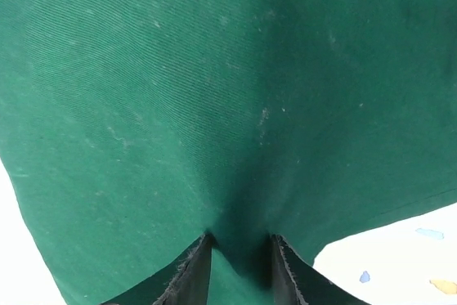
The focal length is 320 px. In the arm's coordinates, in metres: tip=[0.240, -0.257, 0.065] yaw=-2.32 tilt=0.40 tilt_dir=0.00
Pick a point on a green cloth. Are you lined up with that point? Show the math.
Green cloth: at (316, 117)
Spot straight below the gripper: (241, 238)
Error right in the image ≈ 0.027 m
Error up in the image ≈ 0.056 m
Image right, in the arm's axes = (cos(yaw), sin(yaw)) = (cos(-2.32), sin(-2.32)) = (-0.681, -0.732)
Image up, in the arm's axes = (-sin(yaw), cos(yaw)) = (0.732, -0.681)
Move = error right × image right + error up × image up = 0.027 × (-0.681, -0.732) + 0.056 × (0.732, -0.681) = (0.023, -0.058) m
Goal = tip + move = (0.240, -0.257) + (0.023, -0.058) = (0.263, -0.315) m
Distance to move = √(0.023² + (-0.058)²) = 0.062 m
Lined up (within 0.02 m)? 0.062 ≥ 0.02, so no
